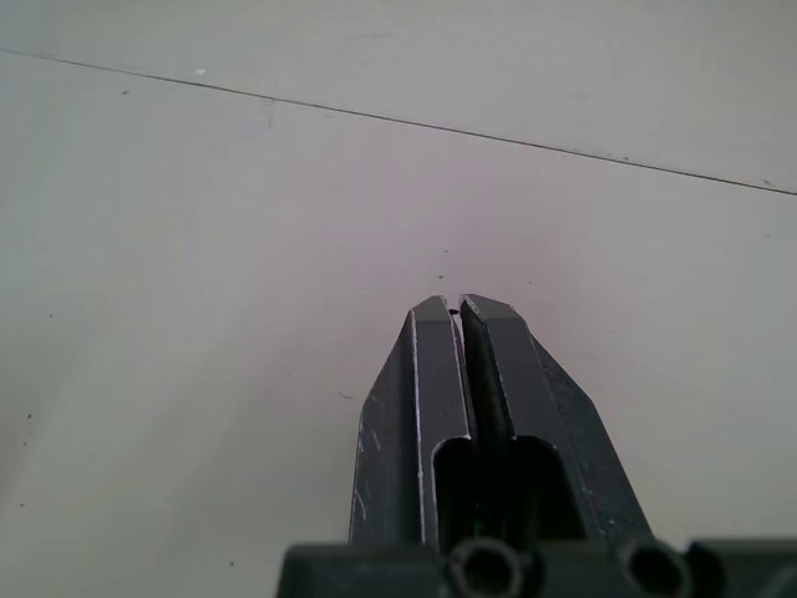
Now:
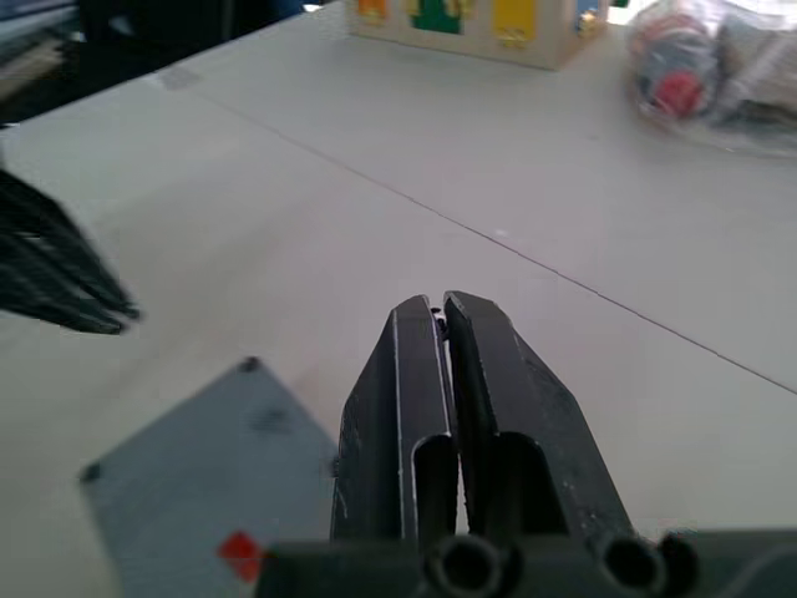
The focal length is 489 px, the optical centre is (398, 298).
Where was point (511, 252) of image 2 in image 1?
[207, 85]
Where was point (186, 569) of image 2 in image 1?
out of view
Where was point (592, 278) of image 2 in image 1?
[313, 87]
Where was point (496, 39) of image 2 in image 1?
out of view
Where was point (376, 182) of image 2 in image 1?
[23, 48]
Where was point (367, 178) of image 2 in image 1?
[10, 46]
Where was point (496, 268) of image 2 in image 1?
[186, 108]
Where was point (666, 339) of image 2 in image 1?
[410, 130]
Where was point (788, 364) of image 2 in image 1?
[554, 120]
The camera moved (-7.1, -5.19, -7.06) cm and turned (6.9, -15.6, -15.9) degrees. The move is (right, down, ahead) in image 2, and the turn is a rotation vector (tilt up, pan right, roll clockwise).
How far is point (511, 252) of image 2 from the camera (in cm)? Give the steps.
Same point in image 1: (207, 85)
Lens distortion: small
Without the rotation = (207, 85) rotated by (-6.9, 15.6, 15.9) degrees = (403, 138)
Parallax in y = 138 - 252 = -114 px
Pixels from centre = 138 - 298 = -160 px
Depth = (focal length · move down - pixels from centre · move ahead) / parallax = (489 · (-5.19) - (-160) · (-7.06)) / (-114) = (-2537.91 - 1129.6) / (-114) = -3667.51 / (-114) = 32.2 cm
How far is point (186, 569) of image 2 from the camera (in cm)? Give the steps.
Same point in image 1: out of view, so can't triangulate
Estimated depth ≈ 14.2 cm
